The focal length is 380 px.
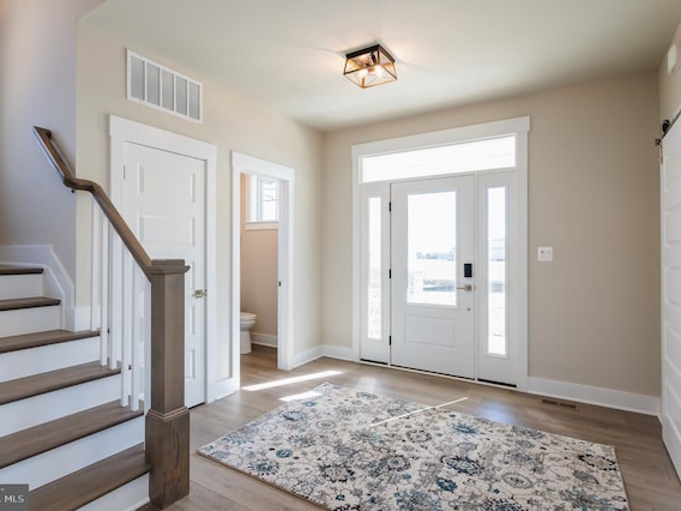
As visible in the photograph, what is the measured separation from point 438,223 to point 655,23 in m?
2.17

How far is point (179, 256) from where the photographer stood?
10.0 feet

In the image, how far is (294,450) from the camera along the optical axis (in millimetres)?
2487

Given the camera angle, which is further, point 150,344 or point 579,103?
point 579,103

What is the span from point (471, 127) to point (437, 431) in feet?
9.31

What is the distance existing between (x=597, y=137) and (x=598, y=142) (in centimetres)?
4

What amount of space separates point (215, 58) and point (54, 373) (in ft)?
7.90

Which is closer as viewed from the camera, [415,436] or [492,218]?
[415,436]

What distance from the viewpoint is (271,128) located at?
3978mm

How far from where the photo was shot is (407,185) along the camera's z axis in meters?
4.22

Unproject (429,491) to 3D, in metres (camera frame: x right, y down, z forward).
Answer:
(0.49, 1.29, 2.10)

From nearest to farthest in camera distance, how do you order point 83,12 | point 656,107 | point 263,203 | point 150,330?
1. point 150,330
2. point 83,12
3. point 656,107
4. point 263,203

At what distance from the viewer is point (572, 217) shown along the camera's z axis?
346 centimetres

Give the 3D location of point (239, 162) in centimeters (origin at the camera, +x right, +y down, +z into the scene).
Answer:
(-96, -88, 357)

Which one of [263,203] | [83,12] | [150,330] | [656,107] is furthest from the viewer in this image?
[263,203]

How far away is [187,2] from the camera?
7.44 ft

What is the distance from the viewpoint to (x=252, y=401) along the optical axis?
10.9 ft

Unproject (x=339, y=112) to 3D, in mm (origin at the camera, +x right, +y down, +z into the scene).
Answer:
(-11, -1528, 4068)

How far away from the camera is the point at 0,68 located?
115 inches

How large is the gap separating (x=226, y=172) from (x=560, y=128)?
3058 millimetres

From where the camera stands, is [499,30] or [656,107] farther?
[656,107]

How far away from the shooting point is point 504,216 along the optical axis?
12.3 ft

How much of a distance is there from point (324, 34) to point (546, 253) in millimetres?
2680
